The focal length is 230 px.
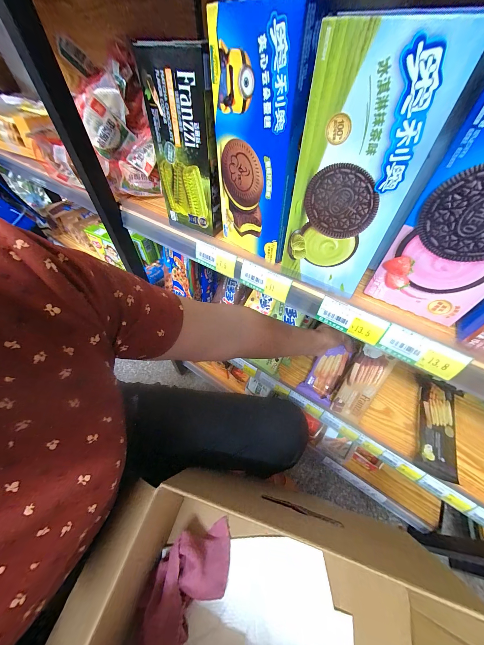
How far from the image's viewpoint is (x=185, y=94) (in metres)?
0.26

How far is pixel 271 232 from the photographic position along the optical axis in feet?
0.97

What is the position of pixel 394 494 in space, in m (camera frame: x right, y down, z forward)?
(0.416, 0.470, 0.628)

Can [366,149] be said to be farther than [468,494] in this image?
No

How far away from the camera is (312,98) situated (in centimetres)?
18.2

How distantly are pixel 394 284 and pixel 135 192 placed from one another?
0.47 meters

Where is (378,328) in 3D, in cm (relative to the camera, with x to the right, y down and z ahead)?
(16.3, 0.8, 27.5)

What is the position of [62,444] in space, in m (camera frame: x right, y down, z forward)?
(-0.145, 0.098, 0.186)

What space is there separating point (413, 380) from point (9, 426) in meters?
0.68

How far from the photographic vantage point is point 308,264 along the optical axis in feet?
0.93

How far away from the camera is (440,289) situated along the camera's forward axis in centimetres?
24.1

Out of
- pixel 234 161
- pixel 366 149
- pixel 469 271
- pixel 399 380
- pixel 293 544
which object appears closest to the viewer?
pixel 366 149

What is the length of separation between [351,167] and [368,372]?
0.38 meters

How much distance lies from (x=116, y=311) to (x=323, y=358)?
0.44 m

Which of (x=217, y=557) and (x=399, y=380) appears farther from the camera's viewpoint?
(x=399, y=380)

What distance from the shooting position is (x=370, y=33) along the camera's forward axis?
14.4cm

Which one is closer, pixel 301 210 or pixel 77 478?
pixel 77 478

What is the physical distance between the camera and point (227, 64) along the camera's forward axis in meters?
0.21

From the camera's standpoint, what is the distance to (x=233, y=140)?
0.26 metres

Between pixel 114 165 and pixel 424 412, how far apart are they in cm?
80.0

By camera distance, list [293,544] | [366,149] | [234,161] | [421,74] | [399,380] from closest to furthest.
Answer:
1. [421,74]
2. [366,149]
3. [234,161]
4. [293,544]
5. [399,380]

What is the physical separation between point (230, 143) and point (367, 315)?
0.833 ft

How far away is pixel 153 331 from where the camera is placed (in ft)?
0.77
